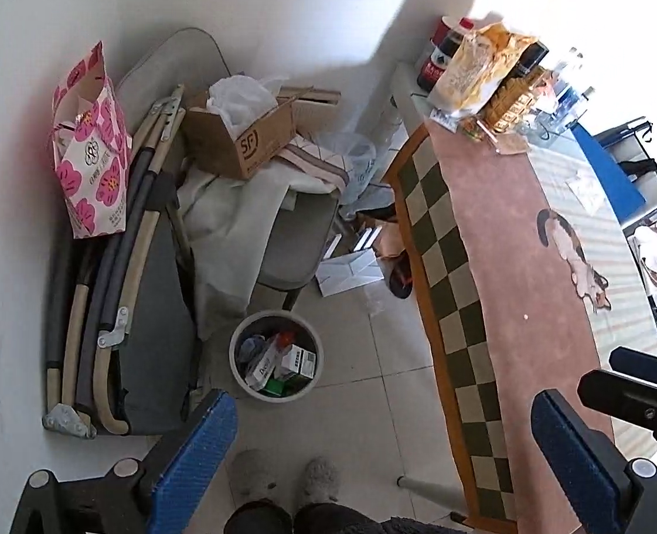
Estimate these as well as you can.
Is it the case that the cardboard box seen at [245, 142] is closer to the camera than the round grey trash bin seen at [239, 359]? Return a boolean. True
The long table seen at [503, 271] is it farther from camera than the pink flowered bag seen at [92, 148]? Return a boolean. True
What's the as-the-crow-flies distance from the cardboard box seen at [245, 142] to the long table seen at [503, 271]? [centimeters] Roughly 55.5cm.
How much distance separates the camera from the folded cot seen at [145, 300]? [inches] Roughly 21.6in.
